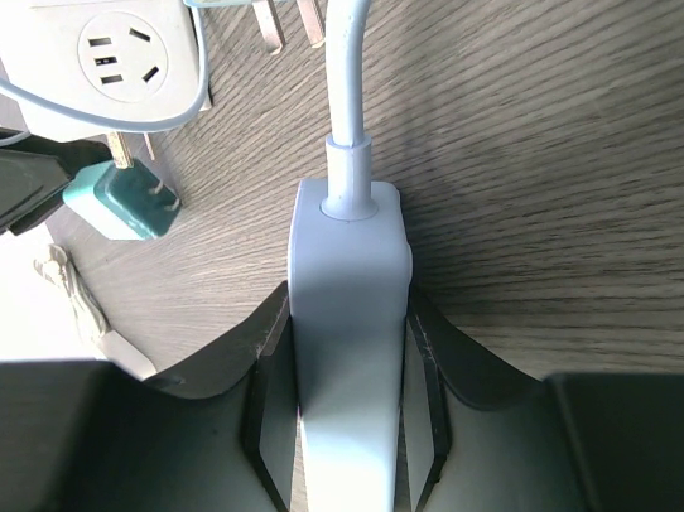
Query: Determine if the end effector, advanced 140mm along its pointing direction, would still be short of the white square adapter at (92, 33).
Result: no
Query: Side of the white square adapter at (92, 33) with respect to the end effector: left or right?
Result: left
